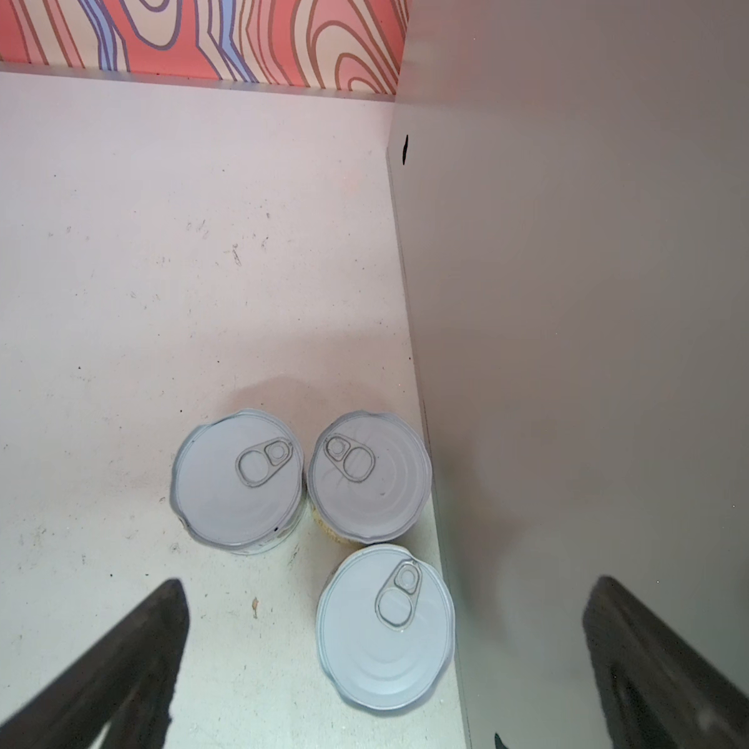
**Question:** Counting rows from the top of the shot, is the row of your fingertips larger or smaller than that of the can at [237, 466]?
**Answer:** Larger

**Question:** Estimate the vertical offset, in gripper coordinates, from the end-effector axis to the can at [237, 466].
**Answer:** Down 2.6 inches

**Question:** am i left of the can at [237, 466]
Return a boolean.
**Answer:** False

